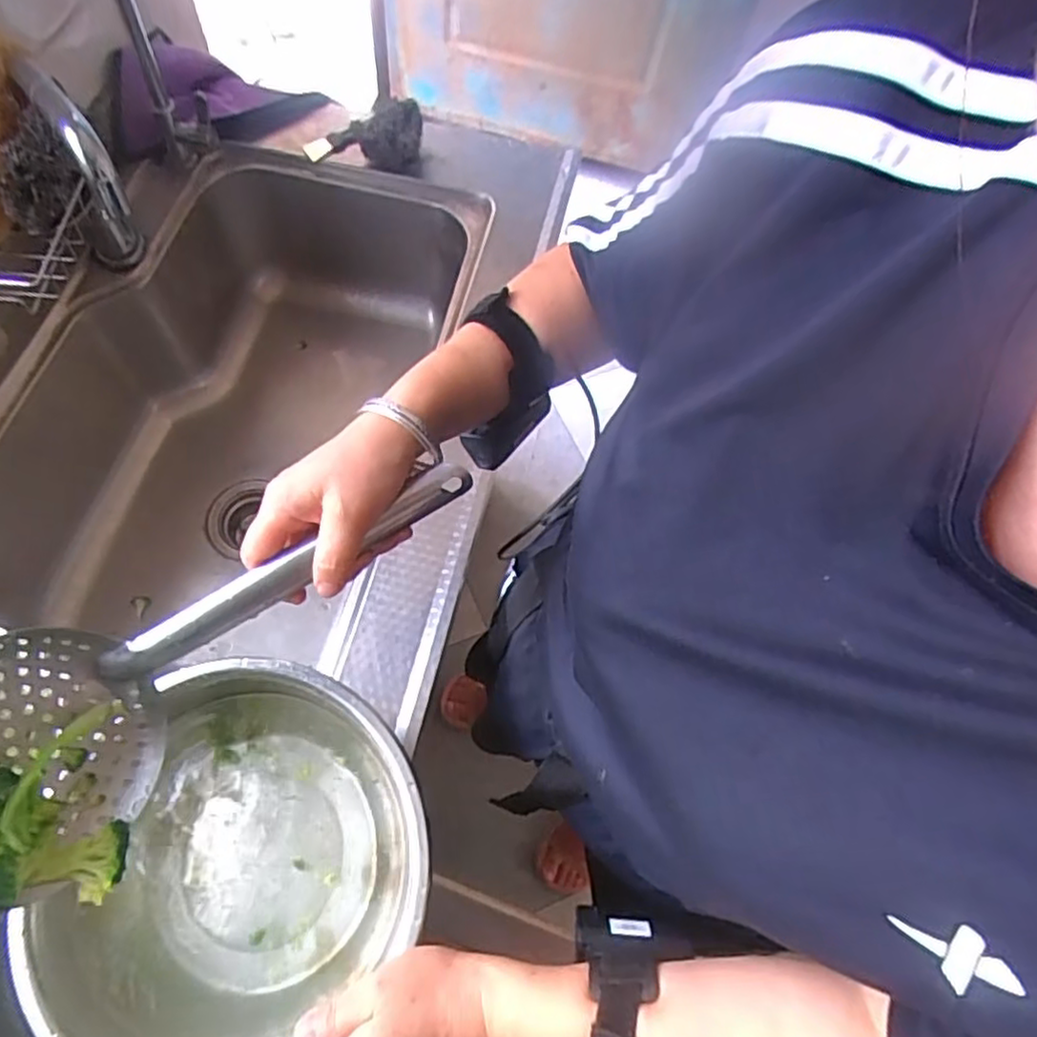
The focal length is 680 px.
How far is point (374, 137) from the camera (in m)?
0.776
